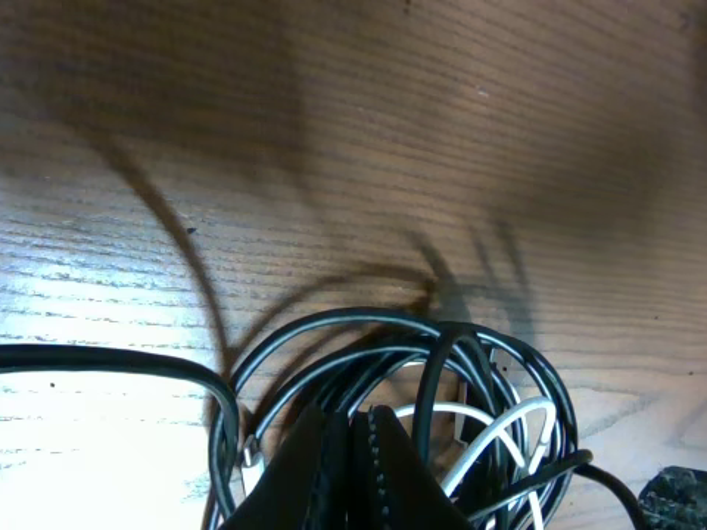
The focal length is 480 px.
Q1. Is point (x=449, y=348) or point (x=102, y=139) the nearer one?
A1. Point (x=102, y=139)

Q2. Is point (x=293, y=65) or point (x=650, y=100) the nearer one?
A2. Point (x=293, y=65)

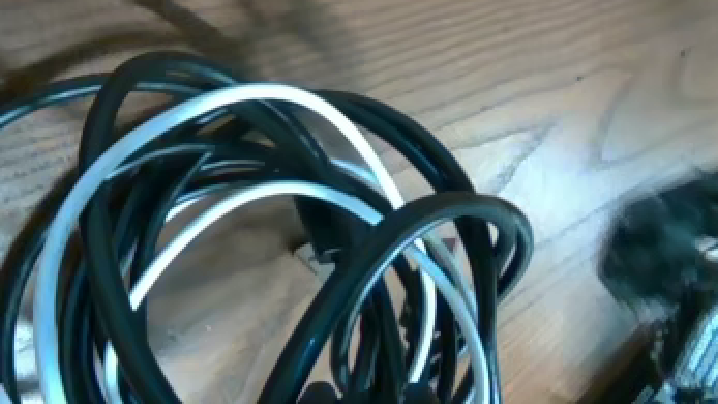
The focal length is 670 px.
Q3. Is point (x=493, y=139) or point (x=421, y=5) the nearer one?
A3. Point (x=421, y=5)

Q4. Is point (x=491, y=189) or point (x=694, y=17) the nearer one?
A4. Point (x=491, y=189)

